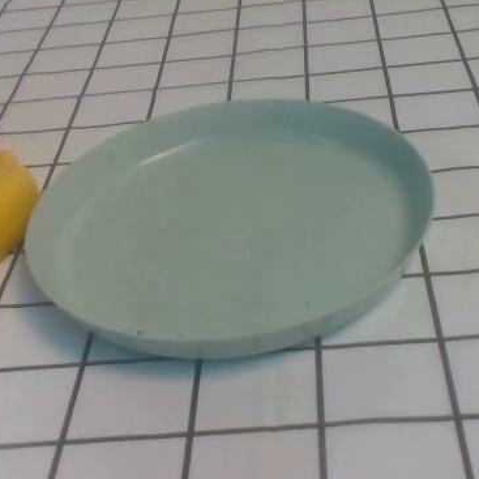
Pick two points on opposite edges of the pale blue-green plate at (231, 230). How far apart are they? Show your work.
True span ≈ 18.8 cm
Edge pixels: (26, 255), (433, 204)
Span in pixels = √((433 - 26)² + (255 - 204)²) = 410 px
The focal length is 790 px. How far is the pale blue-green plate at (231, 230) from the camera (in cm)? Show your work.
Distance = focal length × true span / span in pixels = 790 × 18.8 / 410 = 36.2 cm
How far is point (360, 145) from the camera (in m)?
0.419
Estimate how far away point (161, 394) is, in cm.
31.1
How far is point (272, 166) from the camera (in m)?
0.423
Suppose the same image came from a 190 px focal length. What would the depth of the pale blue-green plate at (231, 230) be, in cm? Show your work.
Distance = focal length × true span / span in pixels = 190 × 18.8 / 410 = 8.7 cm
